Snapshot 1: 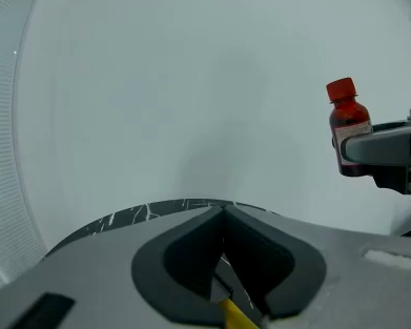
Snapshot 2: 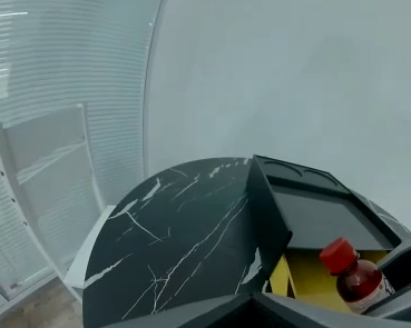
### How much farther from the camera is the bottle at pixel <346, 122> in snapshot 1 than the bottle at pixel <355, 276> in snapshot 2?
3.9 cm

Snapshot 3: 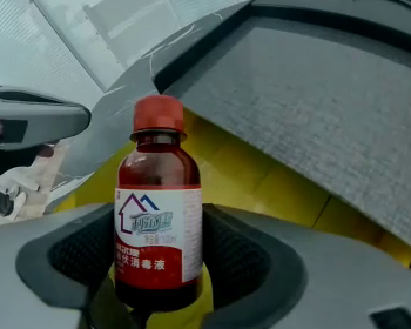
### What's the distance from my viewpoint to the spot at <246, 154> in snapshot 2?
Approx. 85.7 cm

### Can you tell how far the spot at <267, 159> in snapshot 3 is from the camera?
Approx. 15.1 cm

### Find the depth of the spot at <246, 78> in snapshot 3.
Approx. 12.1 cm

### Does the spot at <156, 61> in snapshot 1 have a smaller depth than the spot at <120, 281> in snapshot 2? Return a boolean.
False

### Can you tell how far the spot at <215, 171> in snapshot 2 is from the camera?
Approx. 46.0 cm

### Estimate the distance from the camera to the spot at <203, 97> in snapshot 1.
Approx. 69.5 cm

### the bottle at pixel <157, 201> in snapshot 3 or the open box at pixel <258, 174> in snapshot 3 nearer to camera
The bottle

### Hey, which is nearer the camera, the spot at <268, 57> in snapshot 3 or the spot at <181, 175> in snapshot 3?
The spot at <181, 175> in snapshot 3

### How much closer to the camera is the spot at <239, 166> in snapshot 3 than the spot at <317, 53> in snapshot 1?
40.2 cm

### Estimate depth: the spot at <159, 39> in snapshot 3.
Approx. 60.9 cm

